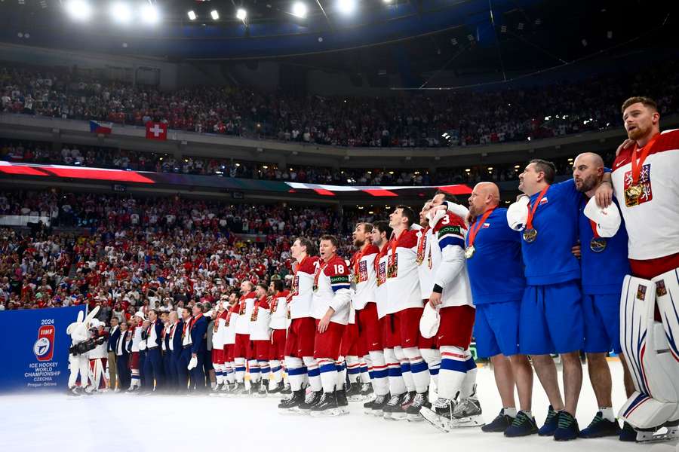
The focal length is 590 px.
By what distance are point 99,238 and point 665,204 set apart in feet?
87.6

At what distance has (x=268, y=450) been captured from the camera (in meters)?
4.30

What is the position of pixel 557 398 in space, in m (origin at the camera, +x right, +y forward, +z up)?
(1.69, 4.57, -1.34)

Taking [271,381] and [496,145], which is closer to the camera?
[271,381]

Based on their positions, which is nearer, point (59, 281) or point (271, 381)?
point (271, 381)

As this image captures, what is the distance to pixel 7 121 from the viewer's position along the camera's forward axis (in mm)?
30078

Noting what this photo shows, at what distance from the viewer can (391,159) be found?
3822 centimetres

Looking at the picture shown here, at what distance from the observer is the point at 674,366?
3.47m

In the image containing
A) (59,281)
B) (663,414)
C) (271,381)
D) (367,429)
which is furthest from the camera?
(59,281)

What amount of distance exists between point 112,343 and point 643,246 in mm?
14451

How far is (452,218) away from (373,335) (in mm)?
2059

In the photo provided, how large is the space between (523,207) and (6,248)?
24.1 m

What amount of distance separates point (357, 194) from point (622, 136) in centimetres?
1498

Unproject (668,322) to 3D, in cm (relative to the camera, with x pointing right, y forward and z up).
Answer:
(194, 346, -57)

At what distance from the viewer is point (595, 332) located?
425 cm

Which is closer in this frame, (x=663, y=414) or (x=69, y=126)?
(x=663, y=414)

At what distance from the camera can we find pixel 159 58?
37.5 meters

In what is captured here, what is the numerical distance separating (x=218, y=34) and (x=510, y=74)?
19.2 meters

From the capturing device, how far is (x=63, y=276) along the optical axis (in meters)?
23.4

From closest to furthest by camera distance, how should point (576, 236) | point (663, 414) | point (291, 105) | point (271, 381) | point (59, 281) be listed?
point (663, 414)
point (576, 236)
point (271, 381)
point (59, 281)
point (291, 105)

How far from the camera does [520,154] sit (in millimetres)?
35594

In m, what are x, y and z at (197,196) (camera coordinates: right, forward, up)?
(-8.45, 34.84, 1.73)

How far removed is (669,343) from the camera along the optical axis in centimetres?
348
